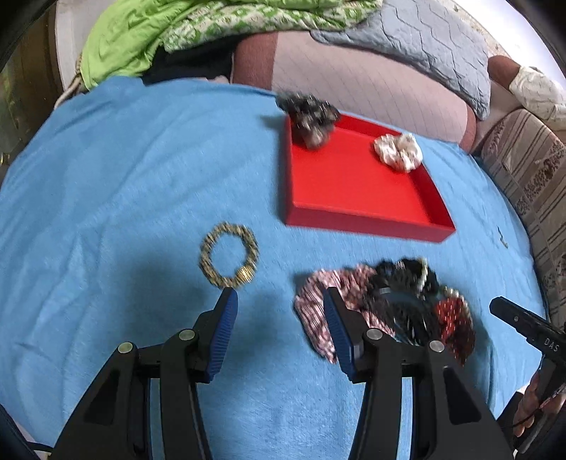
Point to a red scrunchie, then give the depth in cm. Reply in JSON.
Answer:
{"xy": [454, 325], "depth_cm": 15.4}

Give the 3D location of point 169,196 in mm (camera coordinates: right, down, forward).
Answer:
(-123, -43, 213)

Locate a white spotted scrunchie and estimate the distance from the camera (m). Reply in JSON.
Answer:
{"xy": [397, 151], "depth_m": 0.307}

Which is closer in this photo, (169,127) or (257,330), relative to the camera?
(257,330)

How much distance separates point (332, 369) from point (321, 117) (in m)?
0.311

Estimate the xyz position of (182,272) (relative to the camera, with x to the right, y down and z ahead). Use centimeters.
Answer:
(-8.6, 3.2, 17.4)

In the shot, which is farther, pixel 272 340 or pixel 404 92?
pixel 404 92

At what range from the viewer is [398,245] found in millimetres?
238

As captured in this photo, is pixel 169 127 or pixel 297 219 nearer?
pixel 297 219

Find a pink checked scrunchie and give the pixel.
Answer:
(318, 304)

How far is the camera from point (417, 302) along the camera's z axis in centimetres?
14.6

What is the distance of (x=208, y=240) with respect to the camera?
0.626 ft

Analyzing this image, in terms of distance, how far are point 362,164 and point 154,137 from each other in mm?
326

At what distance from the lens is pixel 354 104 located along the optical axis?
45.3cm

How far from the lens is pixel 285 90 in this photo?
432 mm

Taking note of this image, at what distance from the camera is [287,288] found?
0.611ft

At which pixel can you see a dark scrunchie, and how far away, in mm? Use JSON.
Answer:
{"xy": [311, 117], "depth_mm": 273}

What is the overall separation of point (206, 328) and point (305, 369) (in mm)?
109

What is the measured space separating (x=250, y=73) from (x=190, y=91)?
0.492 ft

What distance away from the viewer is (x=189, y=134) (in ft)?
0.920

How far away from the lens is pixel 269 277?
7.43 inches

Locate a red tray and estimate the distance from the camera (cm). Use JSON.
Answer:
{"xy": [353, 184], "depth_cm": 27.9}

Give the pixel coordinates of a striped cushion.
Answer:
(531, 170)
